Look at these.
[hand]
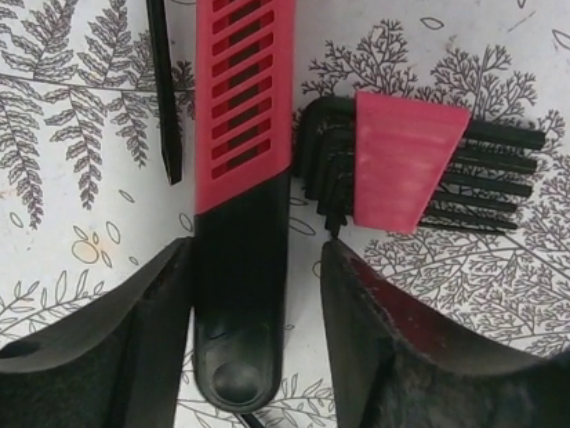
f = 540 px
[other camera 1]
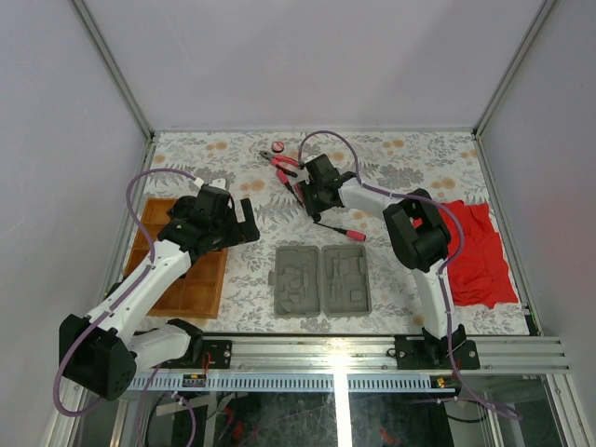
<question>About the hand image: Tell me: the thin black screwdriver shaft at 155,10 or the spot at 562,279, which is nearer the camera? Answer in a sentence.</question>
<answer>Of the thin black screwdriver shaft at 155,10 and the spot at 562,279, the camera is closer to the thin black screwdriver shaft at 155,10.</answer>
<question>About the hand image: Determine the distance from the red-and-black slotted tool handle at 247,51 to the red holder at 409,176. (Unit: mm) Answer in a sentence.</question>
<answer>The red-and-black slotted tool handle at 247,51 and the red holder at 409,176 sit about 50mm from each other.</answer>
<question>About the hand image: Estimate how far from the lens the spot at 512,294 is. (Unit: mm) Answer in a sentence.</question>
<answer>Along the camera's viewing axis, the spot at 512,294 is 156mm out.</answer>
